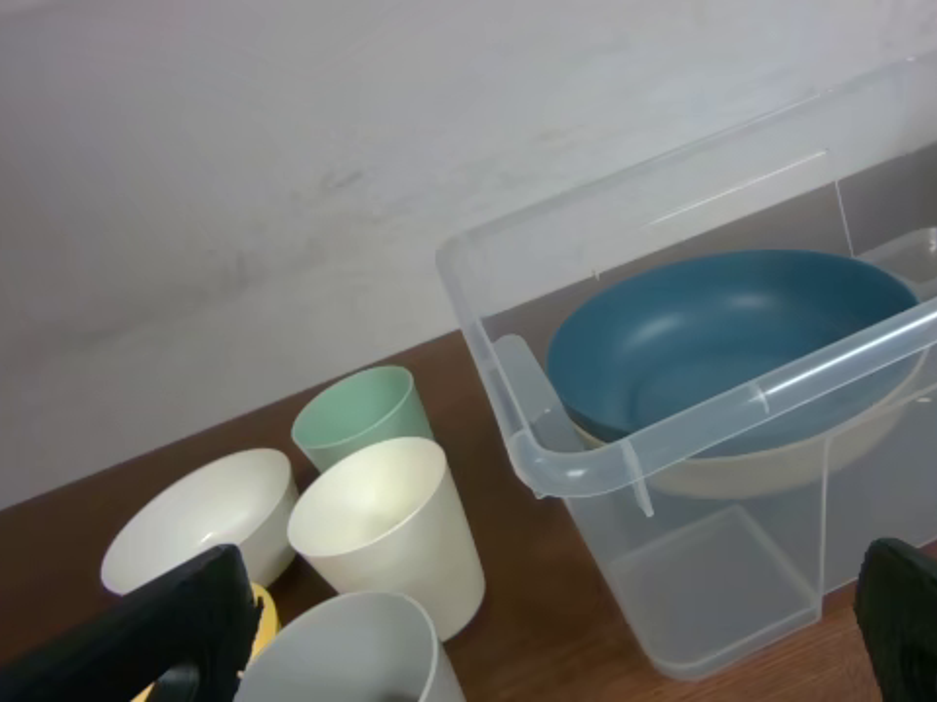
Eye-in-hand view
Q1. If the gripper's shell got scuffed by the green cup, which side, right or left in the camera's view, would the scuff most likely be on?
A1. left

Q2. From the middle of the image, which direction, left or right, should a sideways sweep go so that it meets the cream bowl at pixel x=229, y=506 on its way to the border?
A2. left

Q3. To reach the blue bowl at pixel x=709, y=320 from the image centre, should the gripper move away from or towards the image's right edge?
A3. towards

